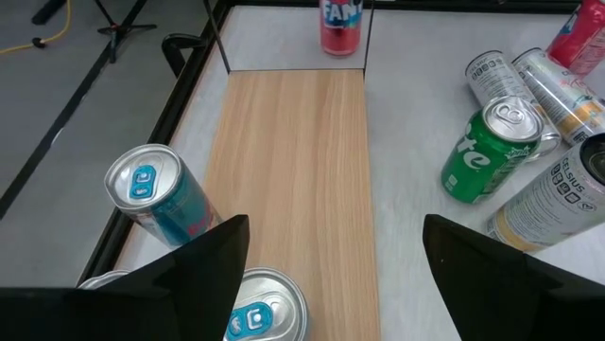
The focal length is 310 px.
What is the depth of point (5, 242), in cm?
124.1
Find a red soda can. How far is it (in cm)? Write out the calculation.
Pixel: (343, 20)
Edges: (320, 27), (359, 27)
Span in the image = 359 - 320 = 39 px
Real span ~ 6.1 cm
Distance from the camera = focal length * real span / span in the image = 310 * 6.1 / 39 = 48.5 cm
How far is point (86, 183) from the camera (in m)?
1.365
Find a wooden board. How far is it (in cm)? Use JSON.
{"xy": [288, 170], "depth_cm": 36.3}
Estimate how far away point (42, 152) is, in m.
1.461
